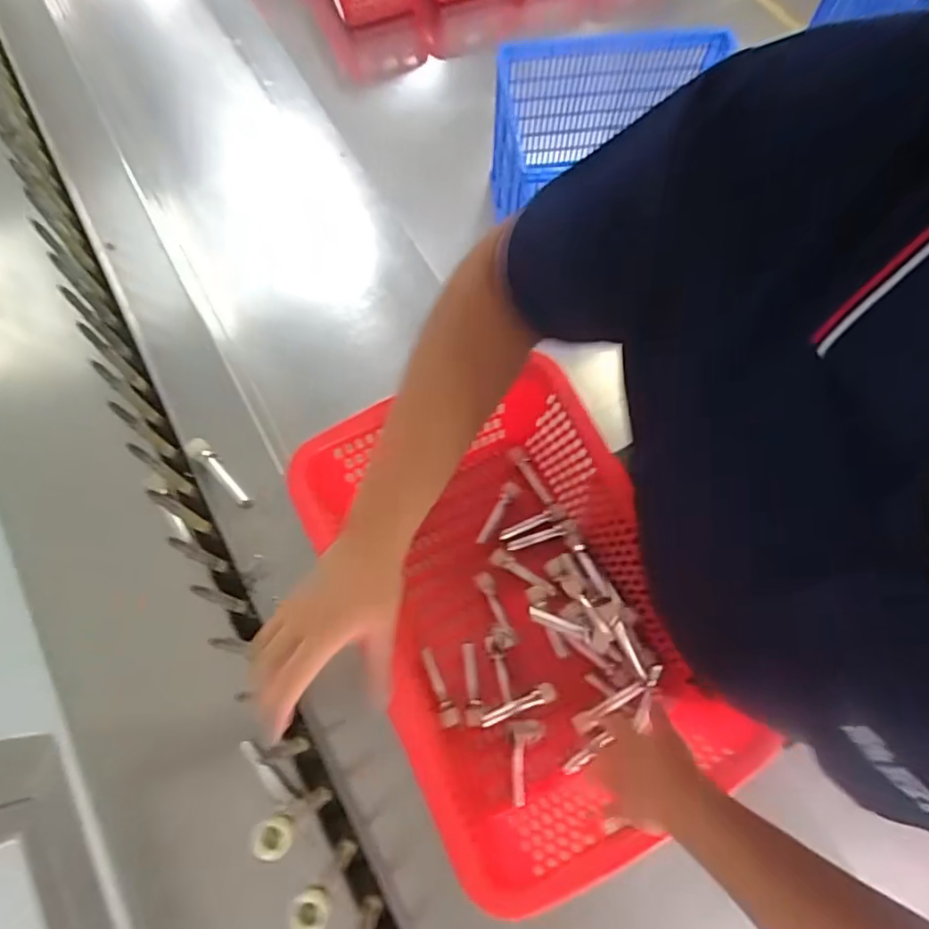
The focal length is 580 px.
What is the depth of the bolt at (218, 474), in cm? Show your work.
Edges: (189, 441), (252, 505)
Physical span ≈ 10.4 cm
Apparent span = √((252 − 189)² + (505 − 441)²) = 90 px
Depth = focal length × physical span / apparent span = 580 × 10.4 / 90 = 67.0 cm
